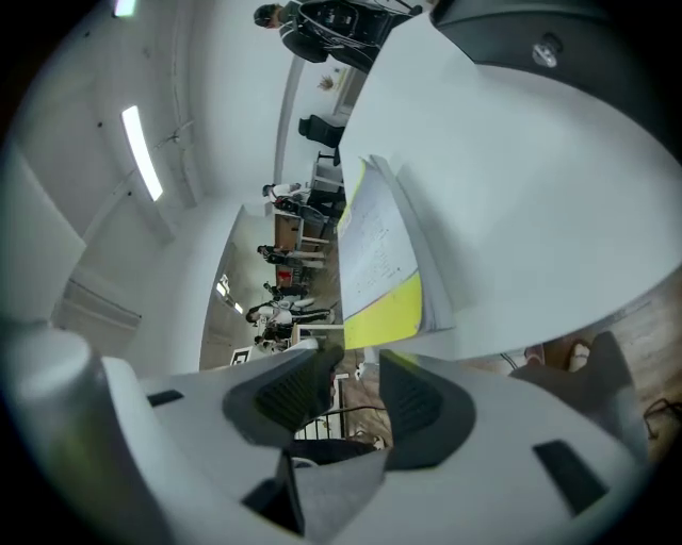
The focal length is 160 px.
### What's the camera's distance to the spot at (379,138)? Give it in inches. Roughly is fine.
Maybe 12 in.

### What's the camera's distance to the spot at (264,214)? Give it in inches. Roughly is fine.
Maybe 133 in.

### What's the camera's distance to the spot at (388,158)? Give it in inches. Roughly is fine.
Maybe 10 in.

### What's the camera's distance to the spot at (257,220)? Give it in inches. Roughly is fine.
Maybe 149 in.

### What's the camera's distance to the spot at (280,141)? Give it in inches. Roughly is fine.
Maybe 89 in.

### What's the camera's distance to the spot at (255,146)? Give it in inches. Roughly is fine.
Maybe 86 in.

